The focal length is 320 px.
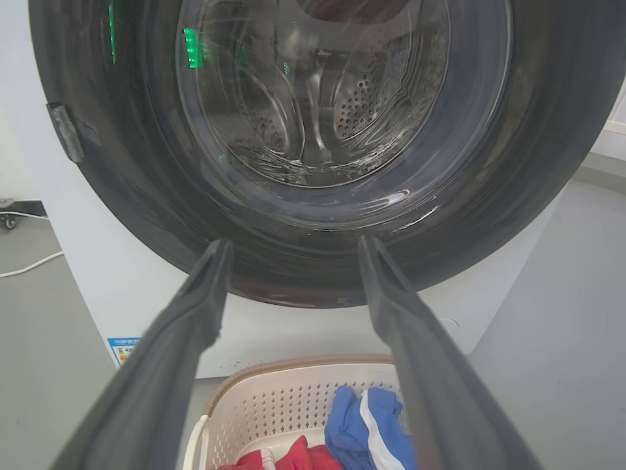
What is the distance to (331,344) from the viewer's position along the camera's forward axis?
0.510m

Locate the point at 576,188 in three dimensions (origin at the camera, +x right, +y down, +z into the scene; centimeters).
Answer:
(107.3, -18.8, 128.2)

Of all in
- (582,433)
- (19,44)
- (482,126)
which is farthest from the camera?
(582,433)

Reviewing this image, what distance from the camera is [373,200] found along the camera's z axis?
1.272ft

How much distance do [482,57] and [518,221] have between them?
0.176 metres

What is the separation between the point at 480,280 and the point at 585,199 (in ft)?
3.641

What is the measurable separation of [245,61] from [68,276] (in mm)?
721

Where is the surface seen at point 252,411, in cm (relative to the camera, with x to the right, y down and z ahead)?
(-8.2, 23.6, 43.0)

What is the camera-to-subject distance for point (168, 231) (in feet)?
1.037

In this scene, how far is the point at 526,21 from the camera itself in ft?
0.843

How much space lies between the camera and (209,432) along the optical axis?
0.356 m

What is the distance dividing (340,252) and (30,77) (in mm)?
327

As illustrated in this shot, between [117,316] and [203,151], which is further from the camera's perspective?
[117,316]

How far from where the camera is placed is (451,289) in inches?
18.73

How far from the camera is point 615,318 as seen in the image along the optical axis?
2.383 feet

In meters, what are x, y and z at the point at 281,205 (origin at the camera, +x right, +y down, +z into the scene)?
(-0.038, -0.034, 0.373)

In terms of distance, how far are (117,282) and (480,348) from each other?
0.652 meters

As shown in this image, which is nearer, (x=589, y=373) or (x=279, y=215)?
(x=279, y=215)

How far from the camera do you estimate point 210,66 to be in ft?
0.941

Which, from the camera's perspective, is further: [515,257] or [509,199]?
[515,257]

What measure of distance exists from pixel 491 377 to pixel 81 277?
0.676m

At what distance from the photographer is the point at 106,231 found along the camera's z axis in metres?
0.341

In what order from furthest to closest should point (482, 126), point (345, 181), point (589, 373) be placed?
point (589, 373), point (345, 181), point (482, 126)
